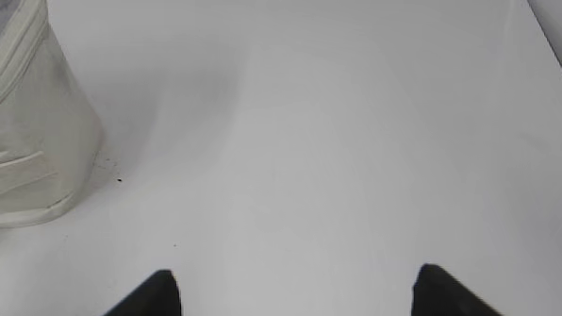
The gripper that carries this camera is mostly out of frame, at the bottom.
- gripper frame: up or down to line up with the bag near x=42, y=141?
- down
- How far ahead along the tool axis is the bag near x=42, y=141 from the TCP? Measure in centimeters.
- 23.2 cm
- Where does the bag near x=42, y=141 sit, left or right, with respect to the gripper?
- left
